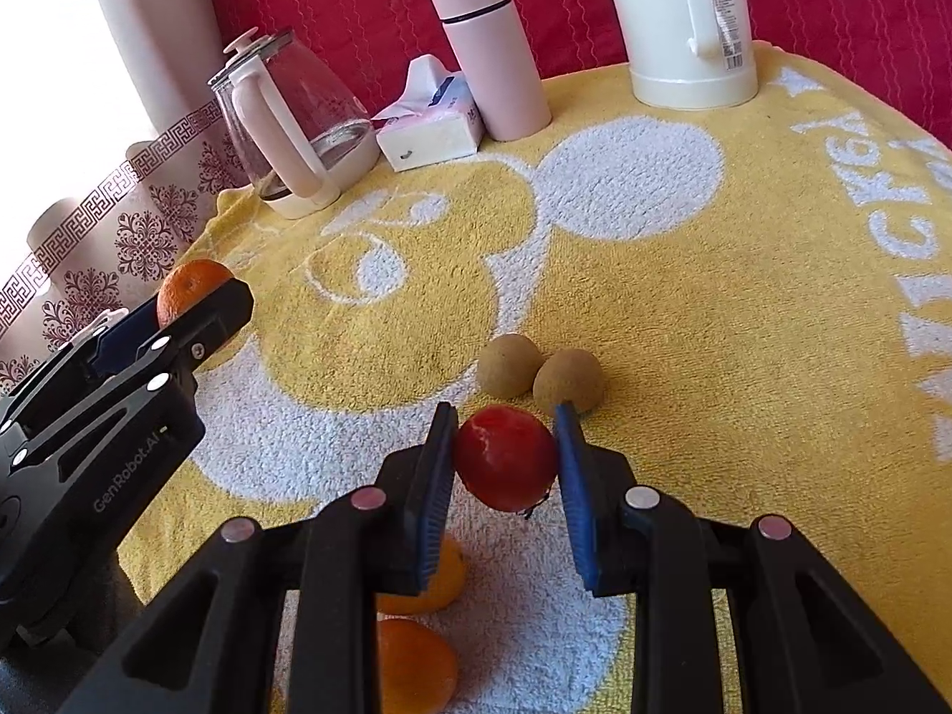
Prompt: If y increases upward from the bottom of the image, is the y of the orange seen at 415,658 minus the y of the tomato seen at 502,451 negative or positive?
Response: Negative.

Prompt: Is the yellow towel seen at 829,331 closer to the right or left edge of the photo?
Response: Right.

